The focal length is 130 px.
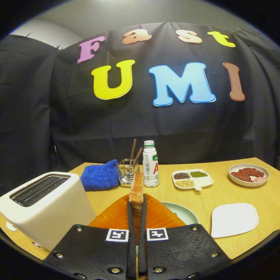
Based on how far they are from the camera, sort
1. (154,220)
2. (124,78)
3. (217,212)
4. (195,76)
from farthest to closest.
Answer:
(124,78) → (195,76) → (217,212) → (154,220)

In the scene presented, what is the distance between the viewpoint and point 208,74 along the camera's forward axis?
574 millimetres

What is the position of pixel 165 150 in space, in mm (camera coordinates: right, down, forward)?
(146, 67, 717)

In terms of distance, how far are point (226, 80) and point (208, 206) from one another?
762 mm

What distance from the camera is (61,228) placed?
0.139 m

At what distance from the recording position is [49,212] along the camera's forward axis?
0.133m

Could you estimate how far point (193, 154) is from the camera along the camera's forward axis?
687 millimetres

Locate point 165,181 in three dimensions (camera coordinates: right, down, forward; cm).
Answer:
(11.2, 20.6, 51.5)

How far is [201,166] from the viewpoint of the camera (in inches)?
24.80

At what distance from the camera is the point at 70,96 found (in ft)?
2.645

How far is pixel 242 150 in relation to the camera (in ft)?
2.039

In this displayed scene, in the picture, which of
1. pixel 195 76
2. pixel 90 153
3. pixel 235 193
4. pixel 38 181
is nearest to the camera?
pixel 38 181

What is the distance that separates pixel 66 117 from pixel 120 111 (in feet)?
1.455

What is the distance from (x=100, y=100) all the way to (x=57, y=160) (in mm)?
705

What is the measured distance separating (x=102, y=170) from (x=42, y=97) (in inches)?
34.37

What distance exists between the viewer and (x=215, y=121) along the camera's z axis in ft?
2.054

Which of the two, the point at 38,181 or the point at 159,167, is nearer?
the point at 38,181

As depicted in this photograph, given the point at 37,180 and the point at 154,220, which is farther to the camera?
the point at 37,180

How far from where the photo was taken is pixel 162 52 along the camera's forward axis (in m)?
0.625

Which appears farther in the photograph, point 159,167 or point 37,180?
point 159,167

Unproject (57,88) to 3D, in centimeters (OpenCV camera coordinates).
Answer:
(-68.5, -50.1, 81.0)

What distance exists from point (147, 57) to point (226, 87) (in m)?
0.540

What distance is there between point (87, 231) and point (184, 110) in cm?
70.8
